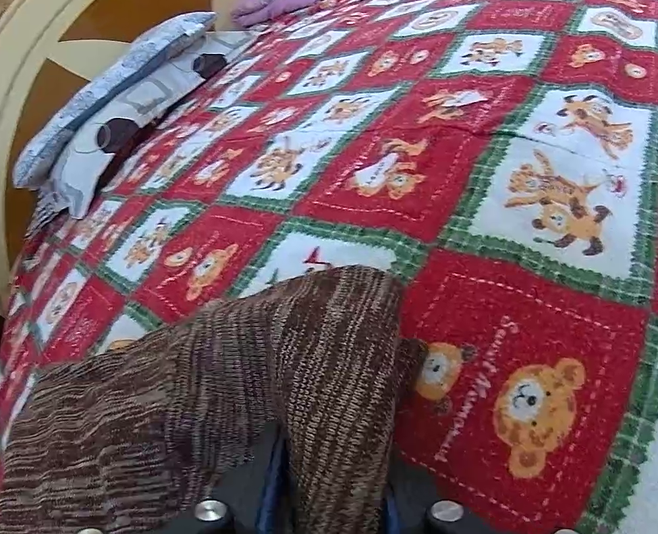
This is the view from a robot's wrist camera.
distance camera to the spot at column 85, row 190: 526 mm
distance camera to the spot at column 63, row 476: 120 mm
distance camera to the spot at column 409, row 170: 211 mm
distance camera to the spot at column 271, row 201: 254 mm
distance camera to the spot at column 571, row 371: 113 mm
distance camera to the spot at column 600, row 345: 114 mm
